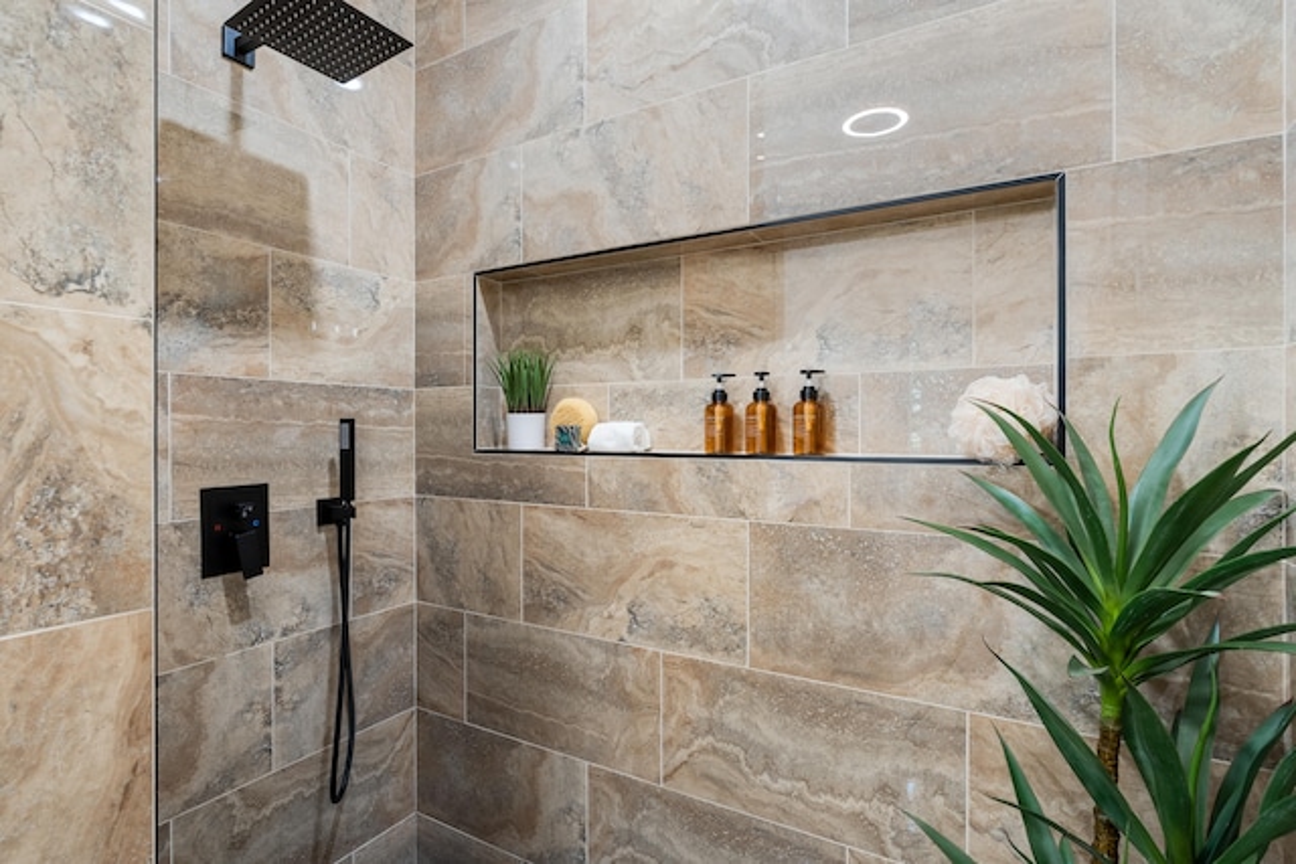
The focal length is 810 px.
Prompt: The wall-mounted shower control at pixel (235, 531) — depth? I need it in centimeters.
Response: ~174.6 centimeters.

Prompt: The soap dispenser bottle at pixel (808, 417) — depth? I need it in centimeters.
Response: ~166.5 centimeters.

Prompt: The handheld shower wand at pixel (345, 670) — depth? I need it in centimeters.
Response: ~193.4 centimeters.

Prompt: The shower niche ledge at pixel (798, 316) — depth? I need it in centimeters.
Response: ~174.5 centimeters.

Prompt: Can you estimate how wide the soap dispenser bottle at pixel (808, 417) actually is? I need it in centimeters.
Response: ~6.3 centimeters.

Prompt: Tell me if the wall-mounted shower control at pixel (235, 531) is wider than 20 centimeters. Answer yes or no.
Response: No.

